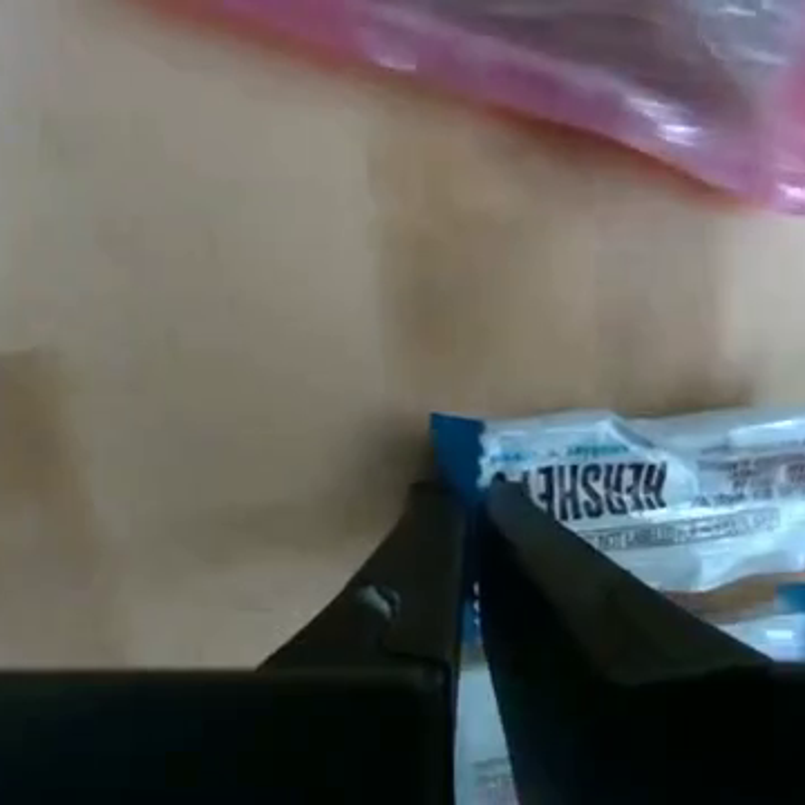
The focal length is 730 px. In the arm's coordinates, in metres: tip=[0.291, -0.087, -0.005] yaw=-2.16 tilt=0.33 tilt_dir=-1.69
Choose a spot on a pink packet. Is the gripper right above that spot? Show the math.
Pink packet: at (598, 65)
Spot straight below the gripper: (463, 502)
Offset right in the image ≈ 0.018 m
Offset up in the image ≈ 0.066 m
Image right, in the arm's axes = (cos(yaw), sin(yaw)) = (cos(-2.16), sin(-2.16)) = (-0.556, -0.831)
Image up, in the arm's axes = (-sin(yaw), cos(yaw)) = (0.831, -0.556)
Move = offset right × image right + offset up × image up = 0.018 × (-0.556, -0.831) + 0.066 × (0.831, -0.556) = (0.045, -0.052) m
Target = tip + move = (0.291, -0.087) + (0.045, -0.052) = (0.336, -0.139) m
Length of the move = √(0.045² + (-0.052)²) = 0.069 m
Lined up (within 0.02 m)? 0.069 ≥ 0.02, so no
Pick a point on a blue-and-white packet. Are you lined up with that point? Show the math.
Blue-and-white packet: at (663, 493)
Spot straight below the gripper: (463, 502)
Offset right in the image ≈ 0.032 m
Offset up in the image ≈ 0.001 m
Image right, in the arm's axes = (cos(yaw), sin(yaw)) = (cos(-2.16), sin(-2.16)) = (-0.556, -0.831)
Image up, in the arm's axes = (-sin(yaw), cos(yaw)) = (0.831, -0.556)
Move = offset right × image right + offset up × image up = 0.032 × (-0.556, -0.831) + 0.001 × (0.831, -0.556) = (-0.017, -0.027) m
Target = tip + move = (0.291, -0.087) + (-0.017, -0.027) = (0.274, -0.114) m
Length of the move = √((-0.017)² + (-0.027)²) = 0.032 m
Lined up (within 0.02 m)? 0.032 ≥ 0.02, so no
